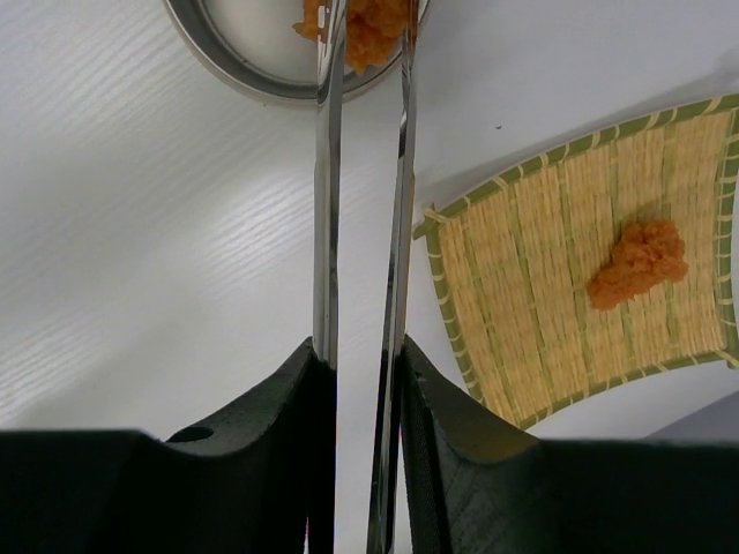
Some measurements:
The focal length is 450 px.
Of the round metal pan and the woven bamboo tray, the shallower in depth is the round metal pan.
